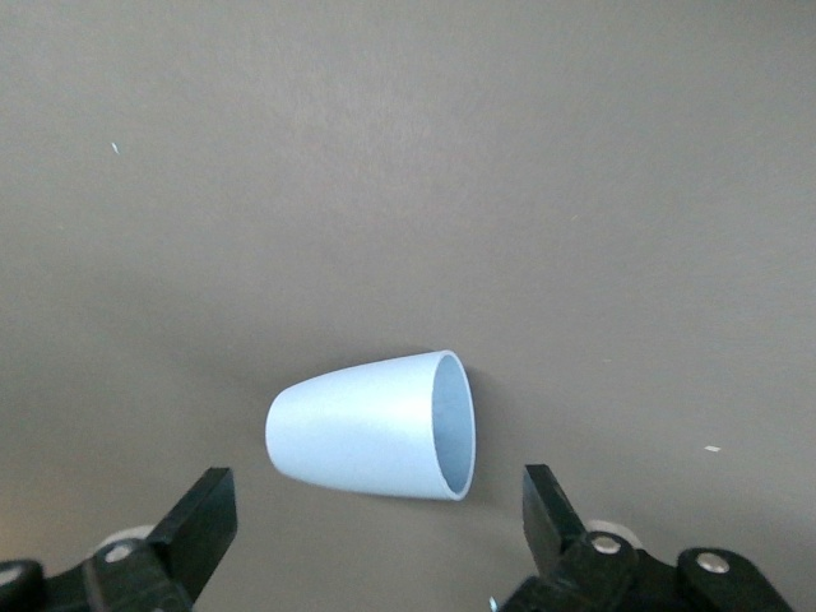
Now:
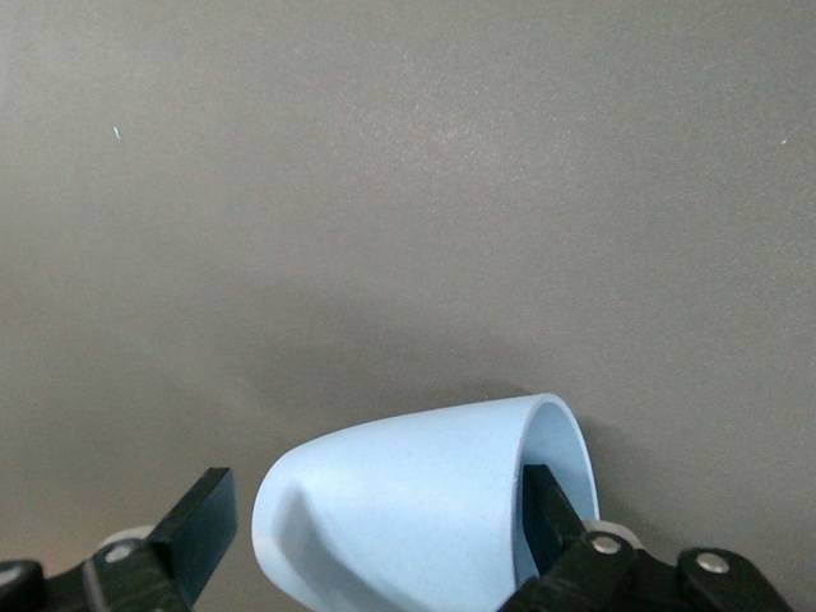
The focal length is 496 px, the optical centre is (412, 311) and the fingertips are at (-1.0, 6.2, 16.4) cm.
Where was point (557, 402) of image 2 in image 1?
[452, 355]
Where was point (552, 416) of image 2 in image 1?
[449, 365]
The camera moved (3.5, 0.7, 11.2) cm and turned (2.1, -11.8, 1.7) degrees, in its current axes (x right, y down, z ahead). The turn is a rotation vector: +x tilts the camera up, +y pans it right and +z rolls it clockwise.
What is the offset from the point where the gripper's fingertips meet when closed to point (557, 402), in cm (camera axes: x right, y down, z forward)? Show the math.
Match in image 1: (452, 355)
Lens distortion: small, but there's too little parallax to triangulate reliably
Depth by eye: about 15.5 cm
Right of the camera = (x - centre x) * depth / focal length = (557 - 412) * 15.5 / 496 = 4.5 cm
Down from the camera = (y - centre y) * depth / focal length = (402 - 311) * 15.5 / 496 = 2.8 cm
From the fingertips = (right, down, depth) - fingertips = (4.5, 2.8, 15.5) - (-1.0, 6.2, 16.4) = (5.5, -3.4, -0.9) cm
Would the fingertips close on that exact spot? no
